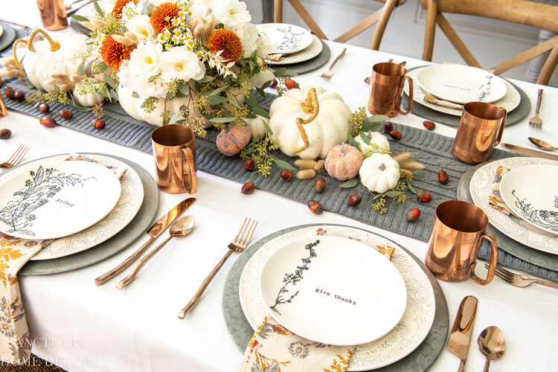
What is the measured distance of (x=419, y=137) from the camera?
3.52 feet

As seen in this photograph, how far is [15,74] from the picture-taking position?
4.16 feet

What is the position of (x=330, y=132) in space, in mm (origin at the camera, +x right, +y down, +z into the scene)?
(108, -111, 949)

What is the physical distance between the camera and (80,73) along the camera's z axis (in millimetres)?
1048

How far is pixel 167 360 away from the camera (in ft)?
2.07

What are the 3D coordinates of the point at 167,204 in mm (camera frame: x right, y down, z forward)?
(-212, 35, 865)

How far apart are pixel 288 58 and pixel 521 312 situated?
961 millimetres

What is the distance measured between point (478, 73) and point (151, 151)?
0.94m

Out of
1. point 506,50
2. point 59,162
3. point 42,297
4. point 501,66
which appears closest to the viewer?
point 42,297

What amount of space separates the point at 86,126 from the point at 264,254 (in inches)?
24.4

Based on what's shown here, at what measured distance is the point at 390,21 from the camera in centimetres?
289

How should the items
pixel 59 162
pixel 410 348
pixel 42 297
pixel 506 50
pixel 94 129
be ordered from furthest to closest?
1. pixel 506 50
2. pixel 94 129
3. pixel 59 162
4. pixel 42 297
5. pixel 410 348

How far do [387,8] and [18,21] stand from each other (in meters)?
1.33

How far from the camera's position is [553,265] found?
0.73m

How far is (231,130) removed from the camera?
38.0 inches

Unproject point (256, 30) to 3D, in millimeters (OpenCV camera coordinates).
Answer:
(-48, -333, 969)

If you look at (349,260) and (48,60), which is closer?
(349,260)

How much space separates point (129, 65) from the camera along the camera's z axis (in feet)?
2.81

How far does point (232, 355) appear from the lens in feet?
1.95

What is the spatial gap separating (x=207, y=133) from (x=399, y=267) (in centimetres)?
58

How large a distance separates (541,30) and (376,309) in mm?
2402

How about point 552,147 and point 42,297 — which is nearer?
point 42,297
